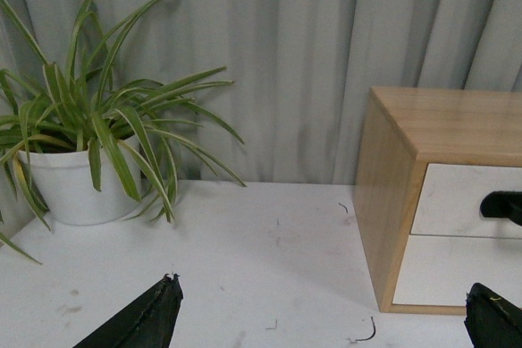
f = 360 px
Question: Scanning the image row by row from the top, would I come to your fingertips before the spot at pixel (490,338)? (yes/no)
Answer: Yes.

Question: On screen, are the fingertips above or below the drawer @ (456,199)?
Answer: Below.

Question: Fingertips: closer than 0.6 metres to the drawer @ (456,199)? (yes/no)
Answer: Yes.

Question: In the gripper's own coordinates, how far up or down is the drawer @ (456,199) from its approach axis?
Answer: Down by 0.098 metres.

